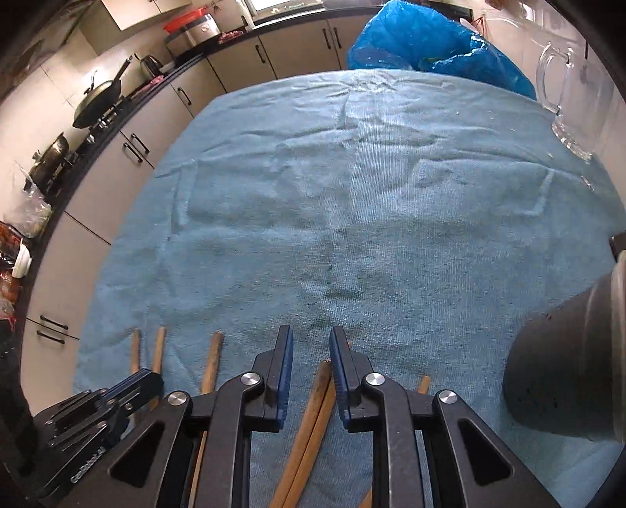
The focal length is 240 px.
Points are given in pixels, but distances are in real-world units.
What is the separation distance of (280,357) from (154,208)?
262 millimetres

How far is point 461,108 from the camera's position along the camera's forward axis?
19.3 centimetres

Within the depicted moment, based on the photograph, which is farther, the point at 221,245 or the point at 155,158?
the point at 155,158

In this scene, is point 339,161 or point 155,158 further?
point 155,158

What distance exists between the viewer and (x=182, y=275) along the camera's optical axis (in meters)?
0.19

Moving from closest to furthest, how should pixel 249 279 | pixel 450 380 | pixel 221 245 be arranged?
pixel 450 380 → pixel 249 279 → pixel 221 245

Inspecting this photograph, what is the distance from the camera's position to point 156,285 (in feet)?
0.62

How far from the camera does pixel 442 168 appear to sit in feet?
0.54

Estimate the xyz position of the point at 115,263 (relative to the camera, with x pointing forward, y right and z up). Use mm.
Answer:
(227, -239, 10)

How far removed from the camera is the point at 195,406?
6.5 centimetres

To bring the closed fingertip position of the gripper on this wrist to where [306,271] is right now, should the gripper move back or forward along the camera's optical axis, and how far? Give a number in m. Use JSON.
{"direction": "forward", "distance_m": 0.029}

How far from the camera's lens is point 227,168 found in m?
0.23

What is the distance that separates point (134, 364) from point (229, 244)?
0.465 ft

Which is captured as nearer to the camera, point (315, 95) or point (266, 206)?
point (266, 206)

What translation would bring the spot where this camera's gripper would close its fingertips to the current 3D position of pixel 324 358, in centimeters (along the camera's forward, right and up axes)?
(0.3, 0.8, -1.4)

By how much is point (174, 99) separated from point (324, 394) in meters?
1.32

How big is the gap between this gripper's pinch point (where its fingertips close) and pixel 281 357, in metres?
0.04

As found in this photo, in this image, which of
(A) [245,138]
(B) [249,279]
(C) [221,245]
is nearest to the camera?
(B) [249,279]

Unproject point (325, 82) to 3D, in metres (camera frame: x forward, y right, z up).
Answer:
(0.277, 0.025, 0.281)

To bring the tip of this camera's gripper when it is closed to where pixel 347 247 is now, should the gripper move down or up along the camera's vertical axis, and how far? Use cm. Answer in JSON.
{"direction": "up", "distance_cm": 5.2}

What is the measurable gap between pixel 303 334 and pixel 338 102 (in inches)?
10.51

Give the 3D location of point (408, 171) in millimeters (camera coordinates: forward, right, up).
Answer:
(171, 81, 81)

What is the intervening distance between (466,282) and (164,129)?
123.6 cm

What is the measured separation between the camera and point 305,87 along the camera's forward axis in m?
0.28

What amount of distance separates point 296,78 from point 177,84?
3.303 feet

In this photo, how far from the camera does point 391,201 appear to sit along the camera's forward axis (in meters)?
0.16

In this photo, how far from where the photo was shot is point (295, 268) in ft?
0.53
